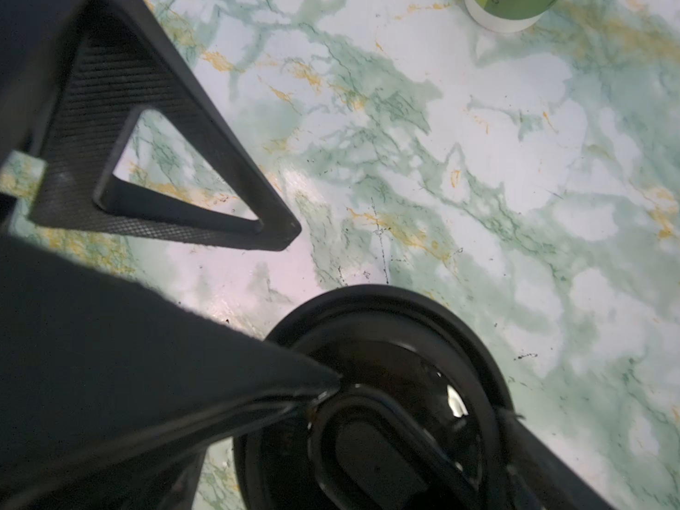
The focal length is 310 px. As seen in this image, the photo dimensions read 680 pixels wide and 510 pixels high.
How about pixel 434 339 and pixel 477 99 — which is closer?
pixel 434 339

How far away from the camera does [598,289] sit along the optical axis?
0.20 meters

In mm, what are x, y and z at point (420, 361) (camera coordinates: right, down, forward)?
(23, 28, 89)

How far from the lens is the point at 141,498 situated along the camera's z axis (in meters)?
0.07

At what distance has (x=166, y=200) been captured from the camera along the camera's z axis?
4.16 inches

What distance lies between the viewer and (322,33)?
0.23 m

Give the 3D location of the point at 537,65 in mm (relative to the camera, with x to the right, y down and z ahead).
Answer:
(137, -123, 215)

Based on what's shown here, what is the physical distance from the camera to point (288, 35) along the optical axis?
9.04 inches

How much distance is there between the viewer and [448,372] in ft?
0.29

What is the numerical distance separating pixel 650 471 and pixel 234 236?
0.896 feet

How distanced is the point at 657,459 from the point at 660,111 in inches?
8.25

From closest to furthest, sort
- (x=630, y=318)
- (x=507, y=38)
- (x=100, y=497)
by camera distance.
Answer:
1. (x=100, y=497)
2. (x=630, y=318)
3. (x=507, y=38)

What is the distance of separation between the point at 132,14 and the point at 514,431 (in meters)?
0.13

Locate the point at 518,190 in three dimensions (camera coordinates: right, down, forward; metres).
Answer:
(0.120, -0.041, 0.209)

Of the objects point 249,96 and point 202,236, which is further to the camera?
point 249,96

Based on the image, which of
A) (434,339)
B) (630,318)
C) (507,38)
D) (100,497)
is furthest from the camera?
(507,38)

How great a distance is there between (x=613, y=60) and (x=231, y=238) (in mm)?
275

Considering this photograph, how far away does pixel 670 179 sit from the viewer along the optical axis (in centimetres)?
20.3

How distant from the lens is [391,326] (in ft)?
0.30

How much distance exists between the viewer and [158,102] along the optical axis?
0.08m

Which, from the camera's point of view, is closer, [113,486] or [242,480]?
[113,486]

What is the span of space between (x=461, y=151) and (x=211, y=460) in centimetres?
25.7

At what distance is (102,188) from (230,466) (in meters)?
0.19
